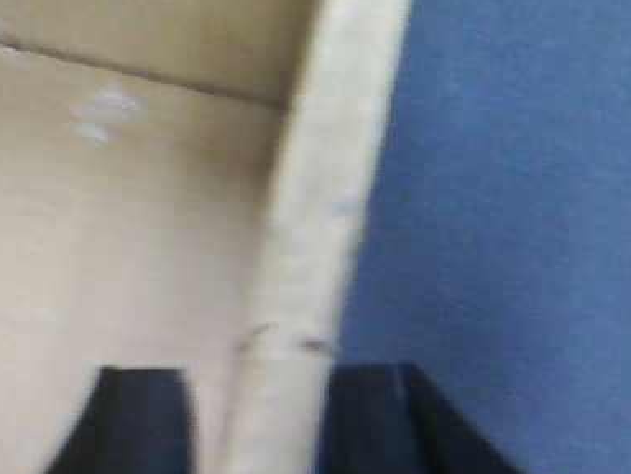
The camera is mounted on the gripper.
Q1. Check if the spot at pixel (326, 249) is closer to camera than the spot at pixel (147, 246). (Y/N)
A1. Y

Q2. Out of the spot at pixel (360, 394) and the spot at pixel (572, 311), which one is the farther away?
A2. That's the spot at pixel (572, 311).

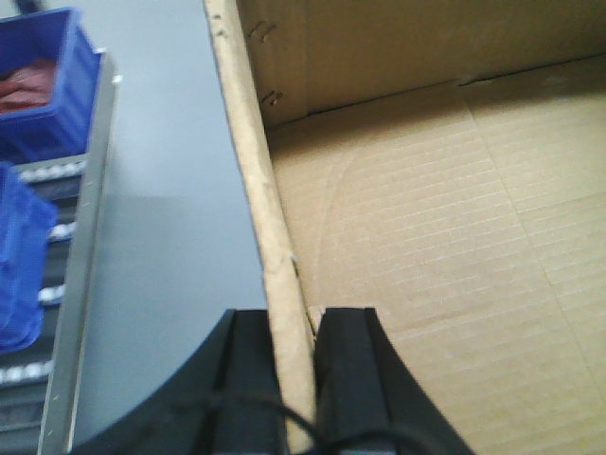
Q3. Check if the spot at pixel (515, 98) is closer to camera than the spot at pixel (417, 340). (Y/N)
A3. N

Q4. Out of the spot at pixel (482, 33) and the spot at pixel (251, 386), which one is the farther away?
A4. That's the spot at pixel (482, 33).

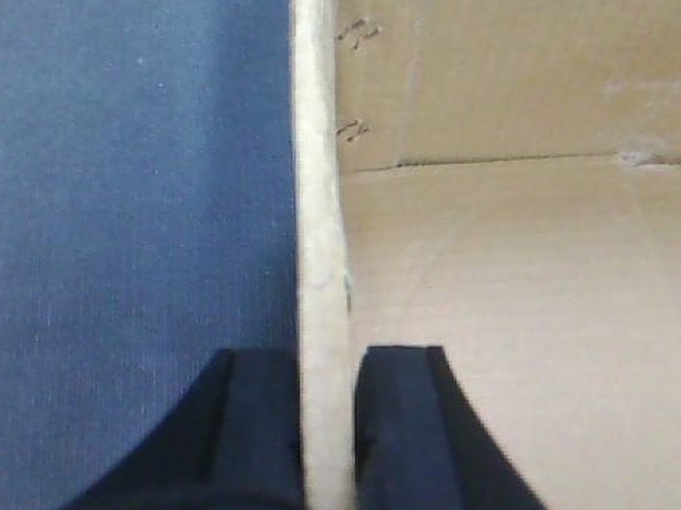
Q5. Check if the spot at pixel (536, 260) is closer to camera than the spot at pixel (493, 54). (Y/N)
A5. N

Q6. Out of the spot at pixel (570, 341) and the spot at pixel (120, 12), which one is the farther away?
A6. That's the spot at pixel (120, 12).

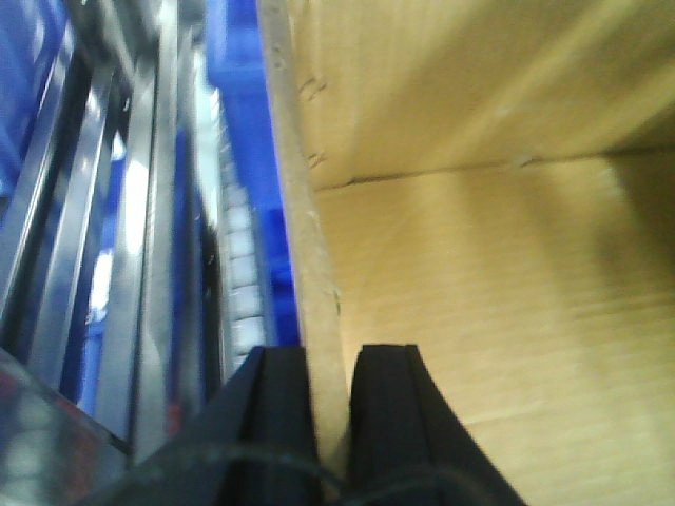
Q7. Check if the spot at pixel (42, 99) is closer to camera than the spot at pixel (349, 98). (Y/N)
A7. N

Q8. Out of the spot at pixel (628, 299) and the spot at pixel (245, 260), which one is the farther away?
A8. That's the spot at pixel (245, 260).

